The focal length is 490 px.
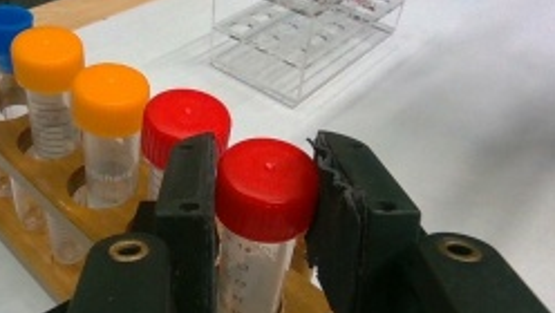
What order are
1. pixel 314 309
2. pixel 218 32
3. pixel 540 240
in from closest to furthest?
pixel 314 309
pixel 540 240
pixel 218 32

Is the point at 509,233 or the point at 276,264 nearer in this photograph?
the point at 276,264

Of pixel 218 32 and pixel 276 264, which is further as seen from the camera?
pixel 218 32

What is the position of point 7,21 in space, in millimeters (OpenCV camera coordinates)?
(-93, -47, 158)

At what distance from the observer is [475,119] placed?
0.357 meters

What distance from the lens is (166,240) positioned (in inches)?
2.88

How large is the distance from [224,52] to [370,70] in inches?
4.52

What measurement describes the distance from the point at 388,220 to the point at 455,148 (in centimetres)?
27.8

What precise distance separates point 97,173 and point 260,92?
22.4 centimetres

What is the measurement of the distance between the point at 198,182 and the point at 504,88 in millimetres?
368

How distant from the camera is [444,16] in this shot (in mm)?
478

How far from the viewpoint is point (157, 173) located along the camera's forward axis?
0.393 feet

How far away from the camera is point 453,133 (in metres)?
0.343

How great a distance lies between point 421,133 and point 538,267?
11.0cm

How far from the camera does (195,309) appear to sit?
0.258ft

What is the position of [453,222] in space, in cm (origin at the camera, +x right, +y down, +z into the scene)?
(9.5, 3.6, 28.0)

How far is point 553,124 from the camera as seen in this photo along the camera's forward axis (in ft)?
1.198

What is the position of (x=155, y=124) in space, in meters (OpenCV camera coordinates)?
(-0.030, -0.008, 0.115)

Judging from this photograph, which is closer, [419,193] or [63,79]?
[63,79]

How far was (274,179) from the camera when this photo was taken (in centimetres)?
9.0

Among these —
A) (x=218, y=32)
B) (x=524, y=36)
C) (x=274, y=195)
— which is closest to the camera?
(x=274, y=195)

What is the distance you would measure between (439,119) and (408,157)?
5.2 centimetres

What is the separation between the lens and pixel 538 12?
1.662ft
